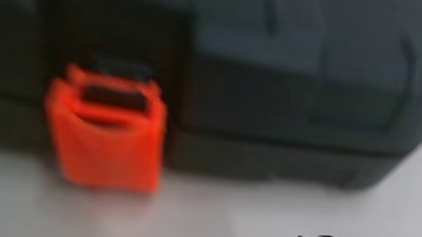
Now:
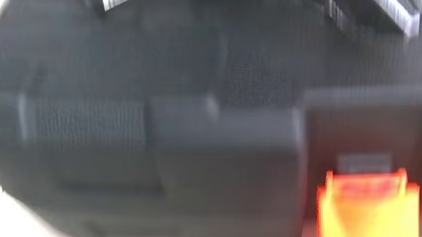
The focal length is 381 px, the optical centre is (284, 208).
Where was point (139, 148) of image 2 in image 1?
out of view
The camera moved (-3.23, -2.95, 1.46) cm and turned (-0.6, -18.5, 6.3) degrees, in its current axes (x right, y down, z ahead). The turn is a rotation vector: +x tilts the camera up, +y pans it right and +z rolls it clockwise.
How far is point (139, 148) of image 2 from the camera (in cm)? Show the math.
In image 1: out of view, so can't triangulate
Depth by eye ≈ 9.9 cm
